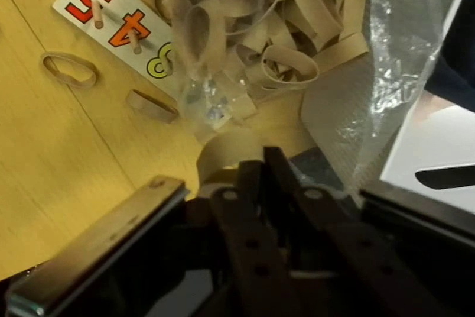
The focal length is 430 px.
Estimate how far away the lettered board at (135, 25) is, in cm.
38.6
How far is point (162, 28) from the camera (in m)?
0.393
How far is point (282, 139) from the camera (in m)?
0.515
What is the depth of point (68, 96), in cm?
42.4
